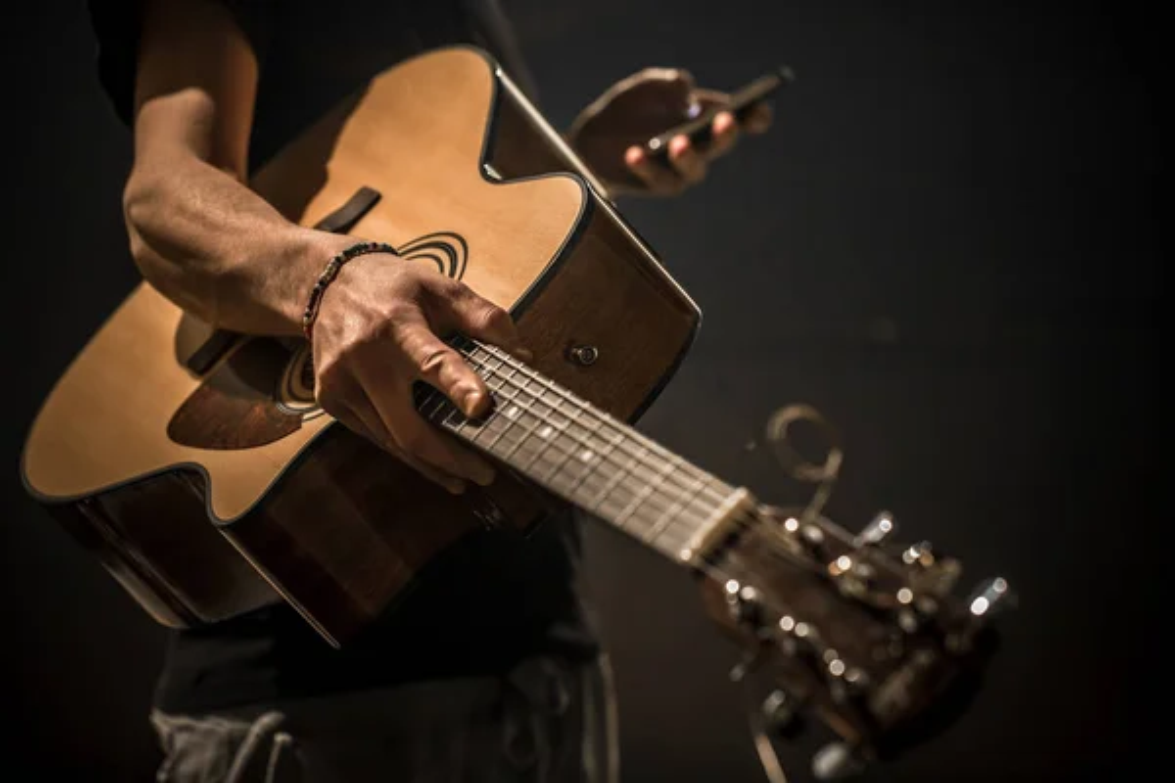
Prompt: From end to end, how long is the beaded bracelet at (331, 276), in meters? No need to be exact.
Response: about 0.06 m

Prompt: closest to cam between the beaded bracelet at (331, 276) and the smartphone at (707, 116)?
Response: the beaded bracelet

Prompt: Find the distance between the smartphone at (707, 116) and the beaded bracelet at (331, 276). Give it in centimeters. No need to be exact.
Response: about 44 cm

